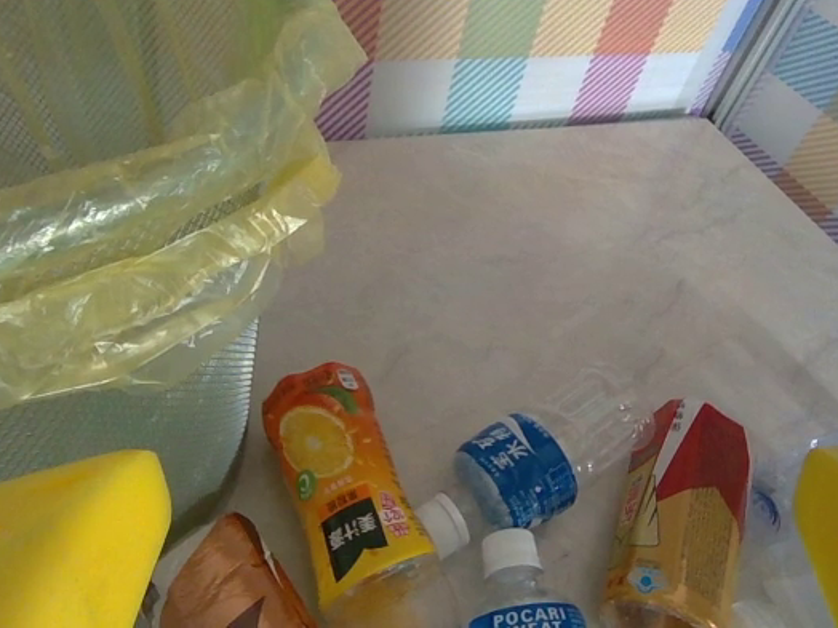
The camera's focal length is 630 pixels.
Which side of the blue-label bottle near (533, 465), left or right in the image, would need padding to protect it from a sideways knock against the orange juice bottle near (333, 475)?
left
Does moving the blue-label bottle near (533, 465) leftward, as the camera sees it, eat into the gap between it and the orange juice bottle near (333, 475)?
yes
